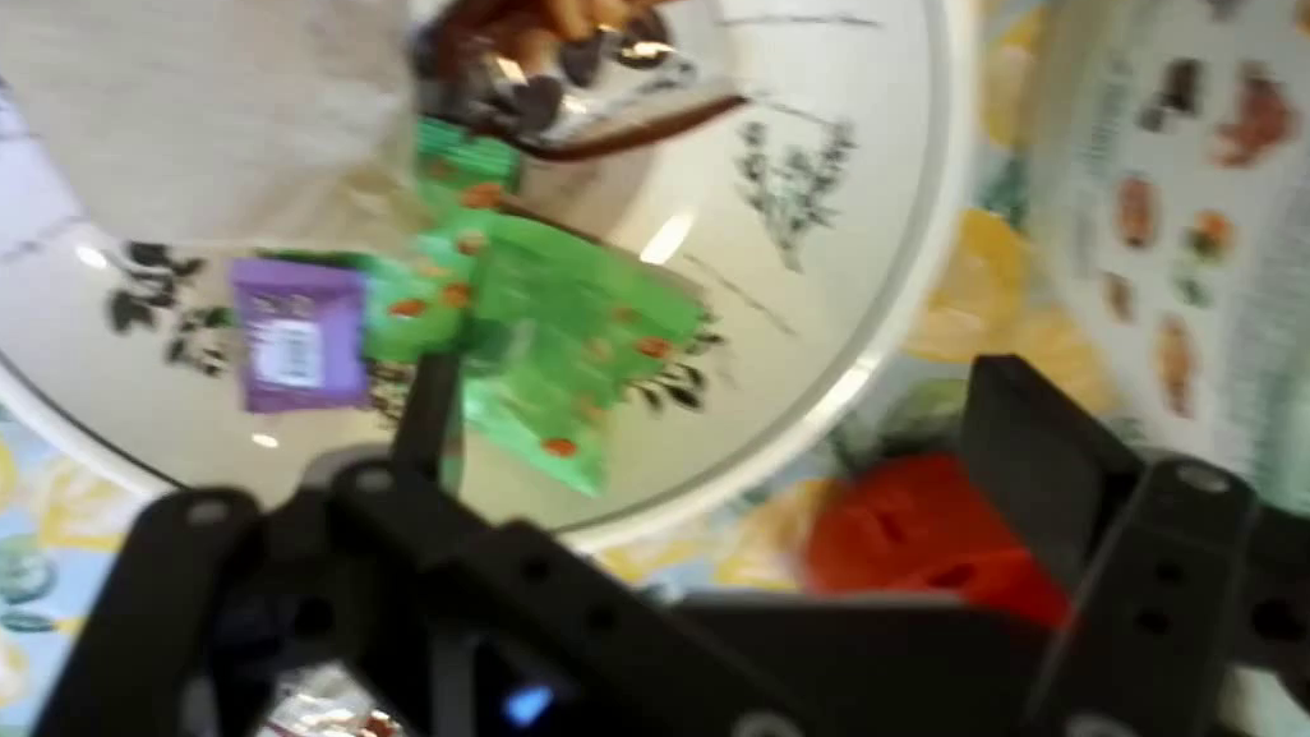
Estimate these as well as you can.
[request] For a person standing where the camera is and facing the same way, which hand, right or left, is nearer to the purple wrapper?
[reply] left
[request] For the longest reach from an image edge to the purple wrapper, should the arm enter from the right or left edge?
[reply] right
